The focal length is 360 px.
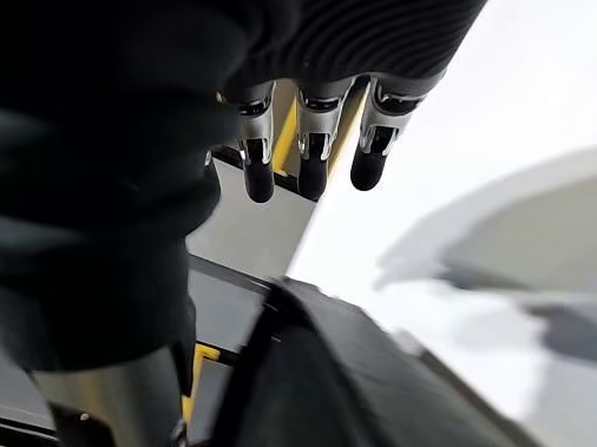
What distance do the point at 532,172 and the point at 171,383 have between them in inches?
4.37

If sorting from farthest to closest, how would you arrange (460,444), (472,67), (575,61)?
1. (472,67)
2. (575,61)
3. (460,444)

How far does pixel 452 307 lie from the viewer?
11.7cm

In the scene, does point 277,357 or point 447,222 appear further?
point 447,222

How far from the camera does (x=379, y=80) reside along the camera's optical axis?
0.10m

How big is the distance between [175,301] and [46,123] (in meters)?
0.03

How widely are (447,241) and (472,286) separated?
2.2 centimetres

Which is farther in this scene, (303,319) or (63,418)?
(303,319)

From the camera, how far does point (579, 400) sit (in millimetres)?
76

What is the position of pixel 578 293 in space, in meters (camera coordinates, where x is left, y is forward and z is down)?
(-0.066, 0.085, 0.017)

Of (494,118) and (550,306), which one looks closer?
(550,306)

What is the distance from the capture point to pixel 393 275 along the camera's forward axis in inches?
6.09

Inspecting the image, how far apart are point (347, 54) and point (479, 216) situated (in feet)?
0.24

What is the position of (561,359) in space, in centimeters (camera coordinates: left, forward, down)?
(-6.2, 8.3, 3.2)

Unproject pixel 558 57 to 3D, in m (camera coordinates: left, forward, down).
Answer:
(-0.078, 0.113, -0.050)

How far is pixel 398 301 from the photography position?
14.4cm

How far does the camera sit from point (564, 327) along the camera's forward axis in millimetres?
85

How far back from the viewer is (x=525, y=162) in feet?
0.36

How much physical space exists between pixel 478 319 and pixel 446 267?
0.92 inches

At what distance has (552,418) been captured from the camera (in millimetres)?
80

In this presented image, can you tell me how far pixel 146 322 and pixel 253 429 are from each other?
0.06 metres

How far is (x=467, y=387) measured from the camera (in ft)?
0.33

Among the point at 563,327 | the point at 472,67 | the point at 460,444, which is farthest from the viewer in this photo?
the point at 472,67
